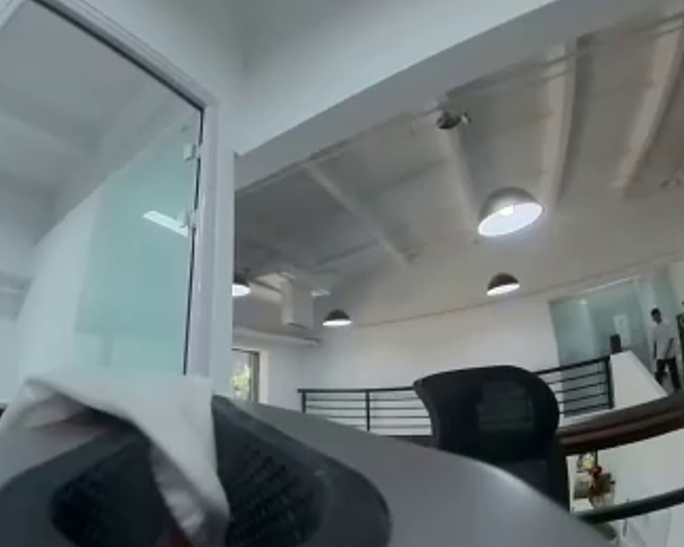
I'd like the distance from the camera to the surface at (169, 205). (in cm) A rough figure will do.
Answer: Roughly 121 cm
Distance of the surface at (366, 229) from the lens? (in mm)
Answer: Roughly 5518 mm
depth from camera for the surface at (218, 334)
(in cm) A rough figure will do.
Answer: Roughly 106 cm
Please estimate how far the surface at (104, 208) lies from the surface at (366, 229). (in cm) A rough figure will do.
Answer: Roughly 438 cm
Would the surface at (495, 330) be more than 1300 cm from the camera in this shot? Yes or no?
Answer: No
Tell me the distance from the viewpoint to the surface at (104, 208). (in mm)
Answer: Roughly 1552 mm
